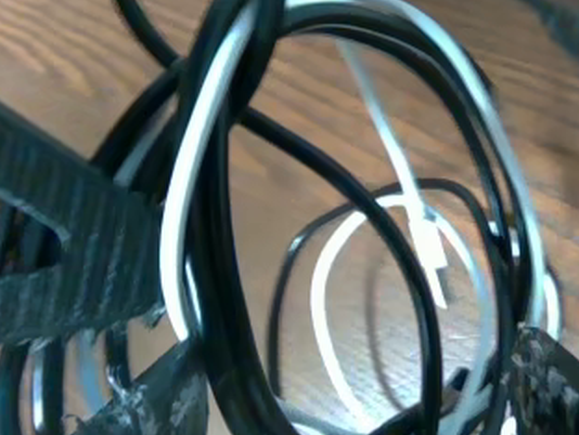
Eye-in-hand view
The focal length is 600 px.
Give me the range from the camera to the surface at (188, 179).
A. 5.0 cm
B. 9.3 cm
B.
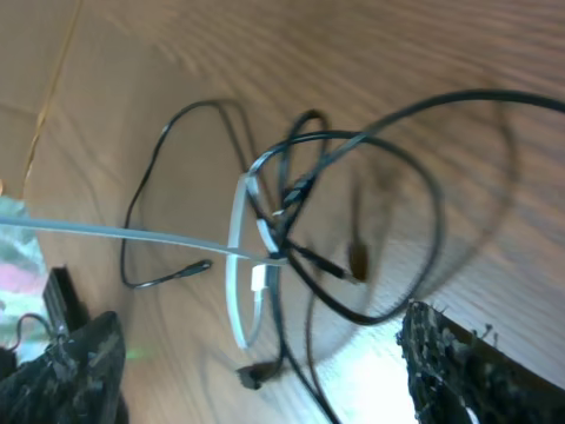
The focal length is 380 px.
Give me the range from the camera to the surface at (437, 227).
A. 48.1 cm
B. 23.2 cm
B.
